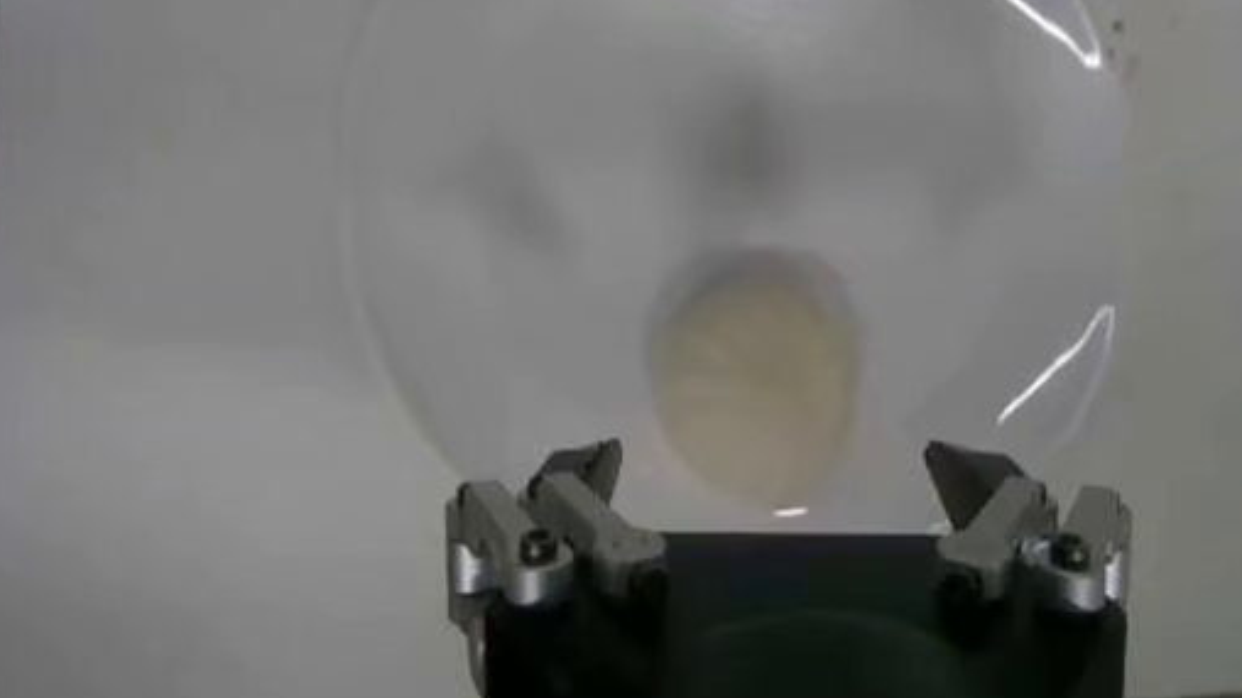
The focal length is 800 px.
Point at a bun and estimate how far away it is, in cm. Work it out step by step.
Location: (755, 388)
Edge pixels: (708, 481), (807, 257)
Size in the image = sqrt((807 - 708)^2 + (481 - 257)^2) = 245 px
True size: about 9.9 cm
Distance = focal length * true size / size in the image = 800 * 9.9 / 245 = 32.3 cm
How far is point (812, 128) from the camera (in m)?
0.336
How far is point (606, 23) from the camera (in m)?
0.318
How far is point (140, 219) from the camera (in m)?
0.292
